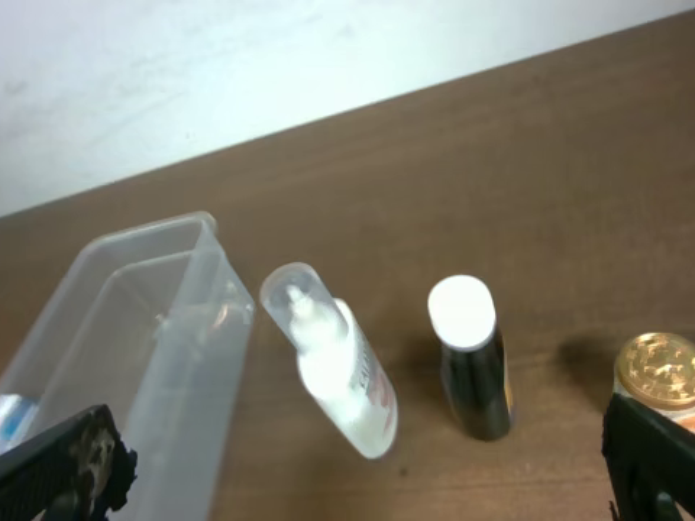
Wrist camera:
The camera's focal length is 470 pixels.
1. width check, the dark bottle near [477, 384] vs 6.3 cm: is it wider
Return a boolean.
false
2. The jar near [662, 369] — depth?
23.1 cm
